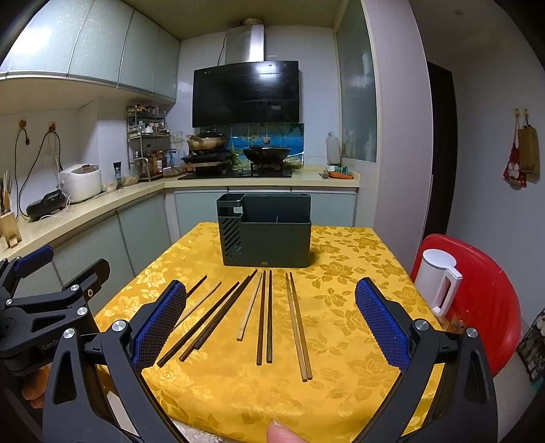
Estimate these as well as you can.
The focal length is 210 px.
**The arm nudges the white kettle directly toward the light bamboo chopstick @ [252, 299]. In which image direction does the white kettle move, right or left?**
Left

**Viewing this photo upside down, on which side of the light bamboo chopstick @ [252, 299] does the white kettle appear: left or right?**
Left

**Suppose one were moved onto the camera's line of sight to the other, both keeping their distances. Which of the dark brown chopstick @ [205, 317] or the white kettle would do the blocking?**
The dark brown chopstick

